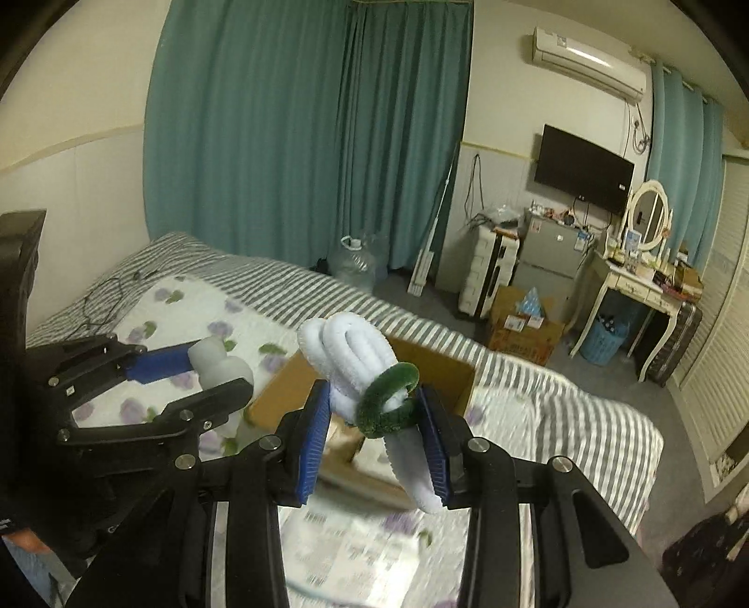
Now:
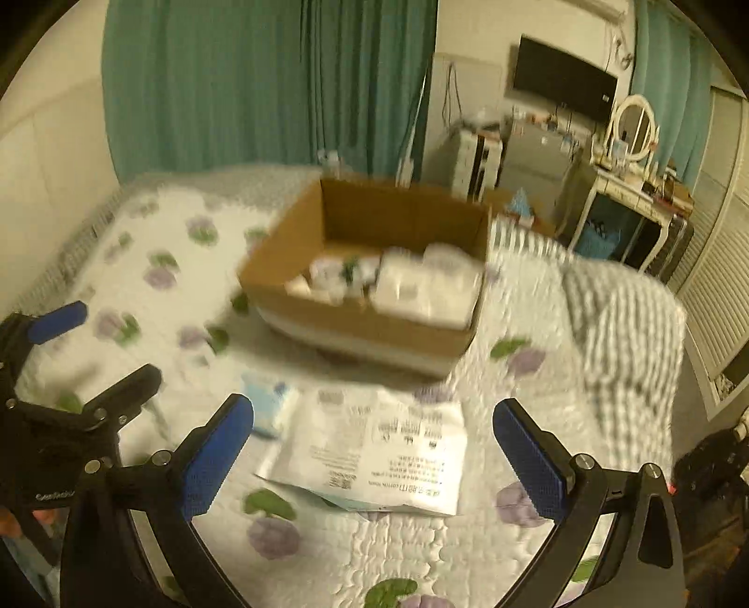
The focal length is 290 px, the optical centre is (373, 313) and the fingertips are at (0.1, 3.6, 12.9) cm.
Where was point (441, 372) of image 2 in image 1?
[409, 507]
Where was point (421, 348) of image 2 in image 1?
[392, 494]
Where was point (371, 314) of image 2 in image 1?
[353, 472]
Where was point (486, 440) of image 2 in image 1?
[434, 565]
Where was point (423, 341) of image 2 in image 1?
[394, 491]
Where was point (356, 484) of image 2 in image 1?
[325, 585]
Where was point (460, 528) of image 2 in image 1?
out of view
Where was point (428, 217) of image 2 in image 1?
[421, 367]
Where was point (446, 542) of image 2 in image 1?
out of view
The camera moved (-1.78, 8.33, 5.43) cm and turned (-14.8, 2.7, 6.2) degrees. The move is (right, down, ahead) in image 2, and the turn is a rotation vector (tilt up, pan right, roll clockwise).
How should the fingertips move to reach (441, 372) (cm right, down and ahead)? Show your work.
Same point in image 1: (409, 507)
Lens distortion: too large to triangulate
Depth by eye ≈ 26.6 cm
Right of the camera ≈ 6.4 cm
Down from the camera ≈ 5.6 cm
Offset = (right, down, depth) - fingertips = (6.4, 5.6, 26.6) - (0.1, 3.6, 12.9) = (6.3, 2.0, 13.7) cm
Would closing now pinch that exact spot? no
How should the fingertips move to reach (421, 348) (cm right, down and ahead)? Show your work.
Same point in image 1: (392, 494)
Lens distortion: too large to triangulate
Depth by eye ≈ 23.4 cm
Right of the camera = (x - centre x) * depth / focal length = (421 - 373) * 23.4 / 290 = 3.9 cm
Down from the camera = (y - centre y) * depth / focal length = (348 - 313) * 23.4 / 290 = 2.8 cm
Offset = (right, down, depth) - fingertips = (3.9, 2.8, 23.4) - (0.1, 3.6, 12.9) = (3.8, -0.8, 10.5) cm
Would closing now pinch that exact spot? no
